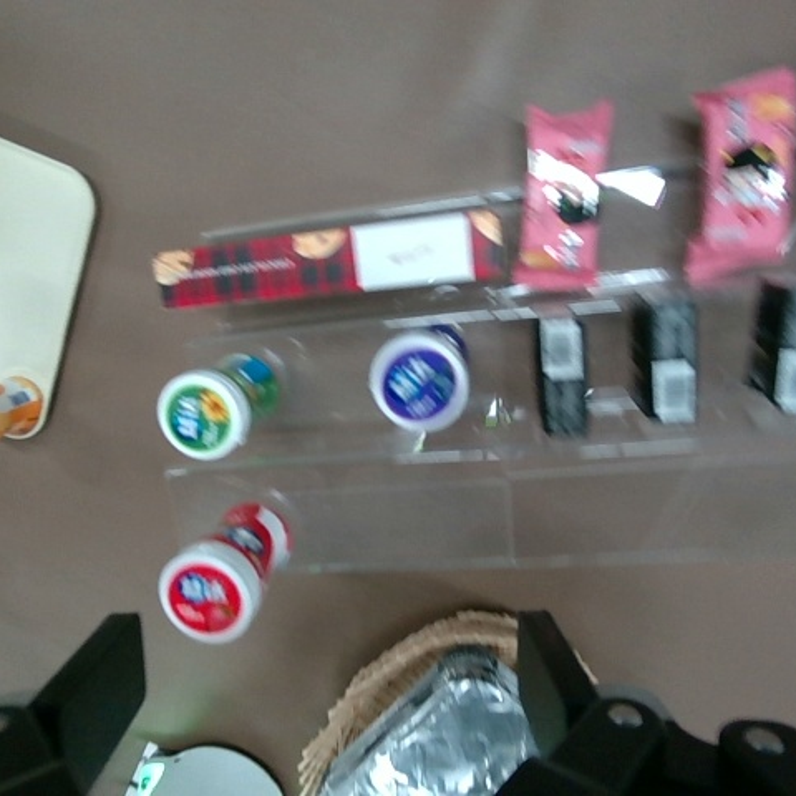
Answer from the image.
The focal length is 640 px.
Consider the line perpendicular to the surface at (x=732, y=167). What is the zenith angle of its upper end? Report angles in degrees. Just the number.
4

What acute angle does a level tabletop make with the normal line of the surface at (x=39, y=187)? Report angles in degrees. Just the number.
90

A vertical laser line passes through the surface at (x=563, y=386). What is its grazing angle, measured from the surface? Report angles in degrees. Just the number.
89

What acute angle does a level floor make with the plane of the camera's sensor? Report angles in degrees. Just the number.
15

